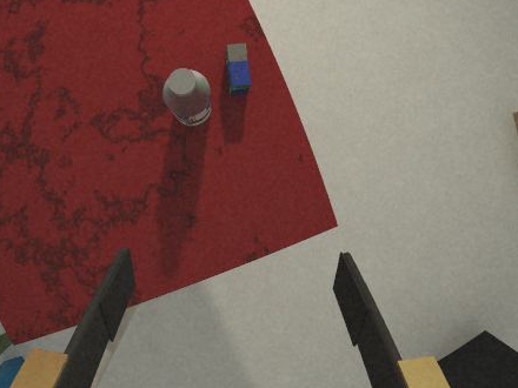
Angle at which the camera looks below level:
81 degrees
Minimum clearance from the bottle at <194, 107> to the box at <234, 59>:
3 cm
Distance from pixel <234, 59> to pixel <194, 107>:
12 cm
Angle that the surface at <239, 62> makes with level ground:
0 degrees
